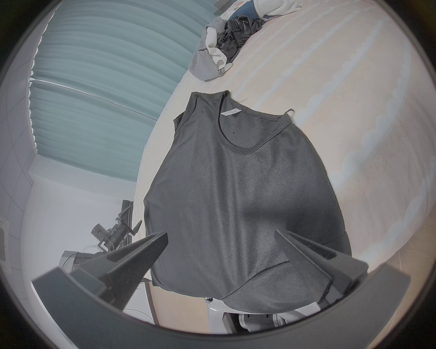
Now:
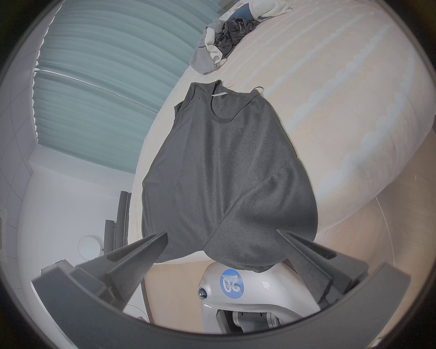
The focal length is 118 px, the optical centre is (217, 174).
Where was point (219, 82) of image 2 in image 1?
[227, 93]
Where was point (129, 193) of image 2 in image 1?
[131, 204]
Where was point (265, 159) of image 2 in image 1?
[305, 224]
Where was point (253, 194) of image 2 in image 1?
[286, 265]
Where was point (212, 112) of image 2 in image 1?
[222, 134]
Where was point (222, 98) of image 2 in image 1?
[235, 117]
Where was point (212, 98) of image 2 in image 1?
[220, 115]
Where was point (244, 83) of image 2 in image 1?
[263, 98]
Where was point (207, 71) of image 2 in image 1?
[210, 78]
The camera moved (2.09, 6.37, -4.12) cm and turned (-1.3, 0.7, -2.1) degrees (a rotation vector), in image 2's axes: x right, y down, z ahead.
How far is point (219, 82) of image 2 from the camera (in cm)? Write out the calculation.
Same point in image 1: (227, 93)
Lens distortion: too large to triangulate
Estimated depth ≈ 27.1 cm
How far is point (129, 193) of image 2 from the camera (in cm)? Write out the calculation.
Same point in image 1: (131, 204)
Lens distortion: too large to triangulate
Estimated depth ≈ 211.7 cm
